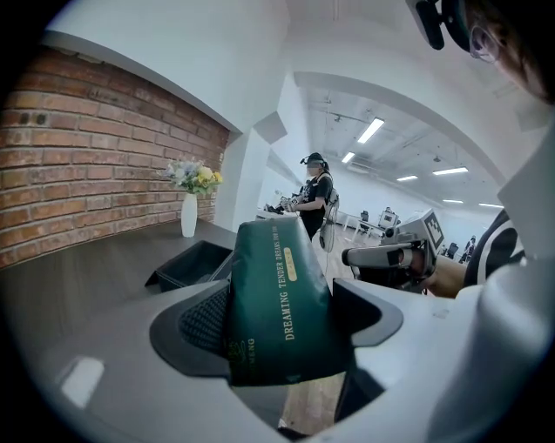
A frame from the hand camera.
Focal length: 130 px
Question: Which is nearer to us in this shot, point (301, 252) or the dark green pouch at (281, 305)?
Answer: The dark green pouch at (281, 305)

